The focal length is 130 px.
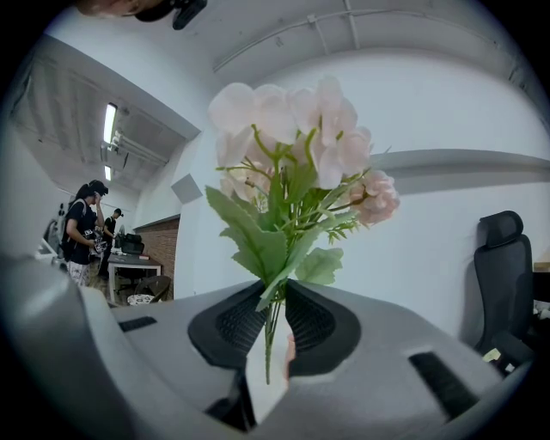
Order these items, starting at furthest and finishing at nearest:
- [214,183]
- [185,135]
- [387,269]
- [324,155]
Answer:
1. [185,135]
2. [214,183]
3. [387,269]
4. [324,155]

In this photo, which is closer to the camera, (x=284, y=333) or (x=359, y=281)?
(x=284, y=333)

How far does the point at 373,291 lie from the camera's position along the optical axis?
47.5 centimetres

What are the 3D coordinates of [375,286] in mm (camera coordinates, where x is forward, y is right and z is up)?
(478, 464, -326)

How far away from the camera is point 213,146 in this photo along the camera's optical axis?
42.74 inches

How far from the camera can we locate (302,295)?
0.079 meters

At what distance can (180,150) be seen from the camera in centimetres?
202.6

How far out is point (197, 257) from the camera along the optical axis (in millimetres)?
843

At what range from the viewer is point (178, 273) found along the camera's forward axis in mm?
924

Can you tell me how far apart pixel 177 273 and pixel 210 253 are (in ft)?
1.360

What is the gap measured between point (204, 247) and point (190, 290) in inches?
14.10

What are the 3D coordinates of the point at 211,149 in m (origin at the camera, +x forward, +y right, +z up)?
(1.068, -0.605, 0.641)

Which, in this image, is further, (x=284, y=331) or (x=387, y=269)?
(x=387, y=269)

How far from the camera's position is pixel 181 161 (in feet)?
3.523

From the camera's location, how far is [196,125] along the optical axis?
100.3cm

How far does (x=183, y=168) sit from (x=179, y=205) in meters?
0.582

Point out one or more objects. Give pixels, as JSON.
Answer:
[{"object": "stems", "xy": [271, 331]}]

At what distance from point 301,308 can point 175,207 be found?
184.2cm
